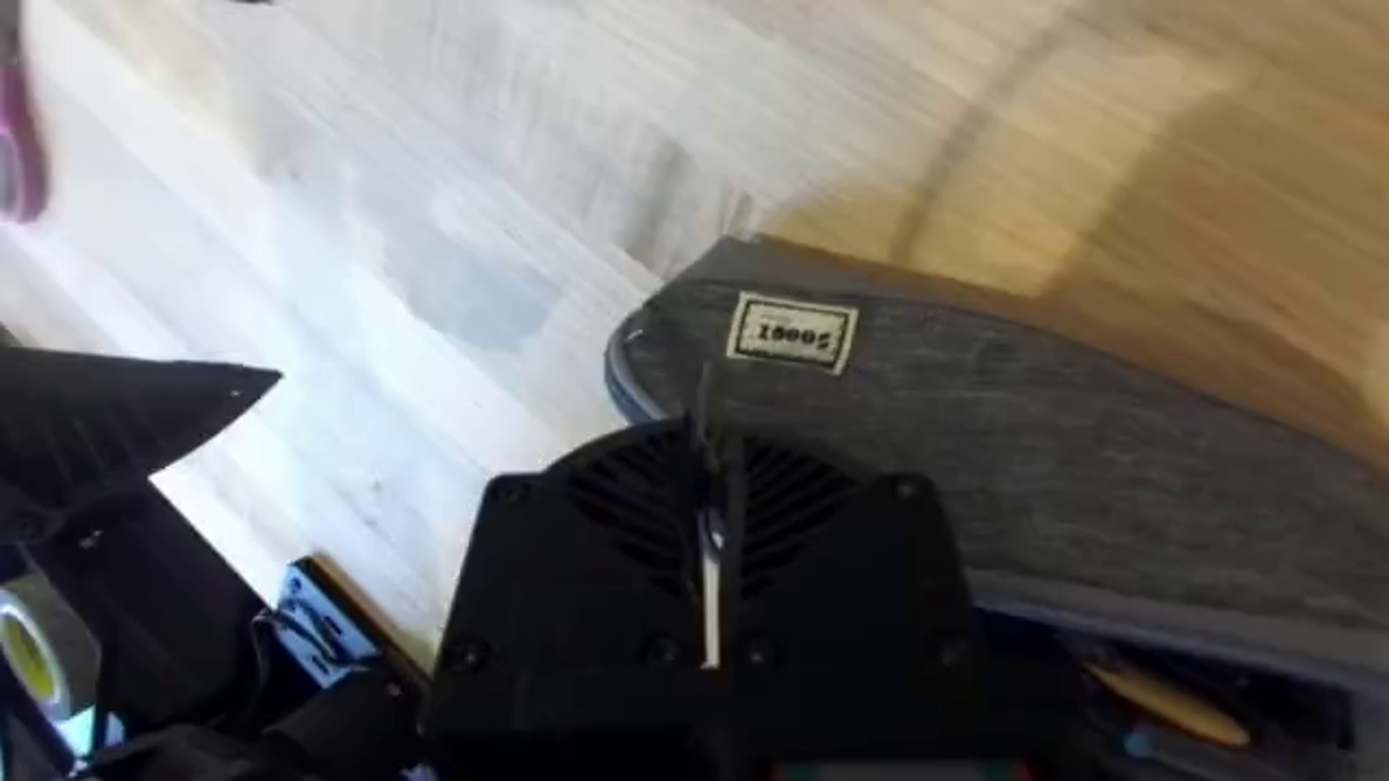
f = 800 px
### Tell me the distance from the camera to the white label at column 797, row 333. Give it in centimeters. Tell me briefly.
About 22.8cm.

### Okay, and how long is the white label at column 797, row 333 in centimeters? Answer in a sentence.
It measures roughly 3.4cm.

